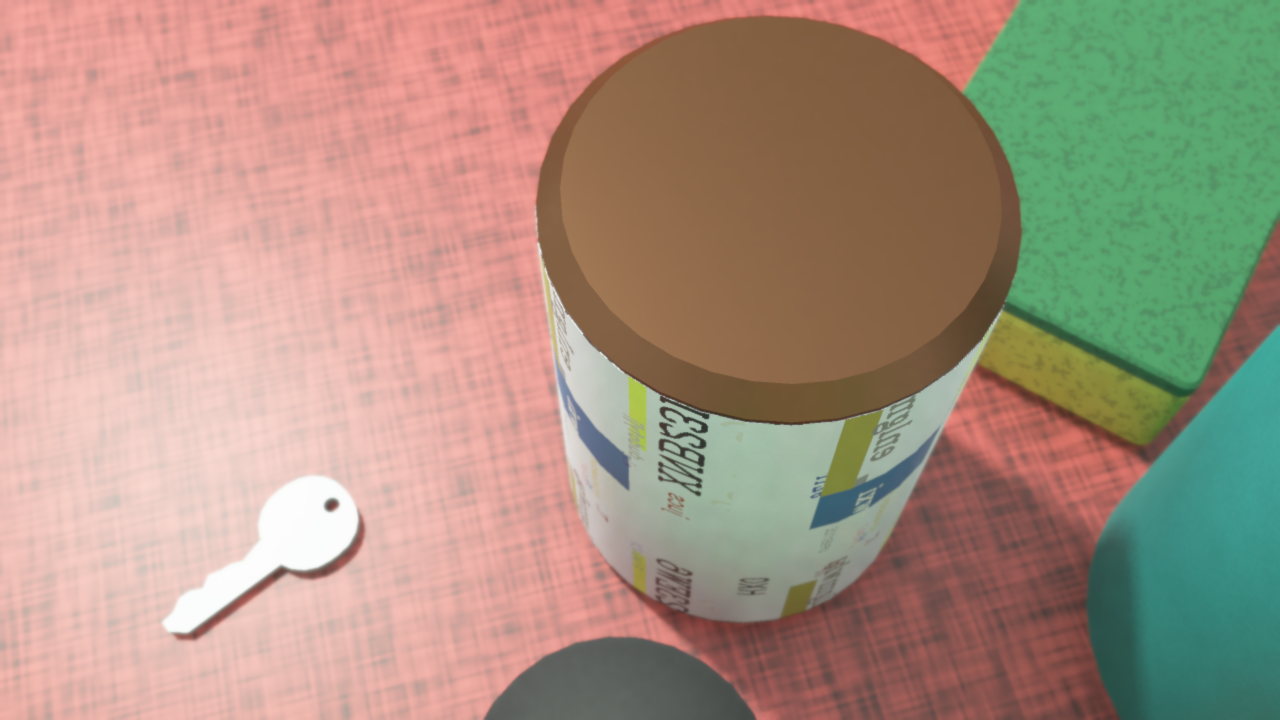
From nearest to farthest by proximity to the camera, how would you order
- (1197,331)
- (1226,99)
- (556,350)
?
(556,350), (1197,331), (1226,99)

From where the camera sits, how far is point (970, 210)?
0.632ft

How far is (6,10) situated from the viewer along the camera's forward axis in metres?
0.355

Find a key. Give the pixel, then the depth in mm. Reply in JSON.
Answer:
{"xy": [282, 544], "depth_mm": 281}

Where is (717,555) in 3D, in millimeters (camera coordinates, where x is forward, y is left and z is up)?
(235, -14, -35)

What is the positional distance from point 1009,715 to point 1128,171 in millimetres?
122

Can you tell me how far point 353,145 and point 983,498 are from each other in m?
0.178

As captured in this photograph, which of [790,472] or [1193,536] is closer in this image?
[790,472]

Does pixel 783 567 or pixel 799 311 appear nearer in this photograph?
pixel 799 311

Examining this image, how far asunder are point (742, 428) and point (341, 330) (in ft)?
0.499

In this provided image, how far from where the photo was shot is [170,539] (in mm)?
285

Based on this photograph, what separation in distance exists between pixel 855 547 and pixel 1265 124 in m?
0.144

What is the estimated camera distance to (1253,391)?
0.208 metres

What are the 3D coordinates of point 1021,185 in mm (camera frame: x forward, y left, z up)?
(289, -85, 39)

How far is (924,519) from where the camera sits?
0.287 metres

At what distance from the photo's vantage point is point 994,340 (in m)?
0.291

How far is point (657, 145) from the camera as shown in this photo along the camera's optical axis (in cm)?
19.8

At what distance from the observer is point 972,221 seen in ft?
0.629
